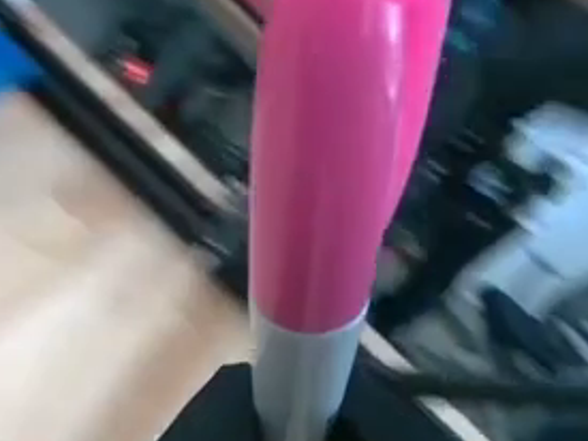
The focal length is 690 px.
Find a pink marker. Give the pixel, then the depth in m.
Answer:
[341,142], 0.063 m

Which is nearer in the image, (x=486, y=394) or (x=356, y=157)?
(x=356, y=157)

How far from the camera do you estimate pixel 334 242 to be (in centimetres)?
6.8

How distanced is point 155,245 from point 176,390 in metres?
0.163

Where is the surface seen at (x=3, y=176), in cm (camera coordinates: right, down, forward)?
(-20.5, -3.1, 47.4)

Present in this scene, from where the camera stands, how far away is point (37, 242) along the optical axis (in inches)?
17.62

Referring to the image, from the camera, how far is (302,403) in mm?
83

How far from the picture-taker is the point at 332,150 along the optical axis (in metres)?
0.063

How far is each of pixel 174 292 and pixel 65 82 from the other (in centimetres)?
24.0

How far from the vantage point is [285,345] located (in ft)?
0.253

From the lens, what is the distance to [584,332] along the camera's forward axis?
10.637 ft

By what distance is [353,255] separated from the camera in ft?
0.228

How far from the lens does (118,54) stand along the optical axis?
247.0 centimetres

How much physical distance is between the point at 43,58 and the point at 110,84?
5.42 inches

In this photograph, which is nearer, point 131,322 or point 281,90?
point 281,90

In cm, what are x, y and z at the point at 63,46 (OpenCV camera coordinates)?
(-25.5, -19.1, 75.7)

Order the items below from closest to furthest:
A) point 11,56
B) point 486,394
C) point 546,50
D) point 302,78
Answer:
point 302,78 → point 546,50 → point 11,56 → point 486,394

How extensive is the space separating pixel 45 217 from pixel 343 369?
436mm
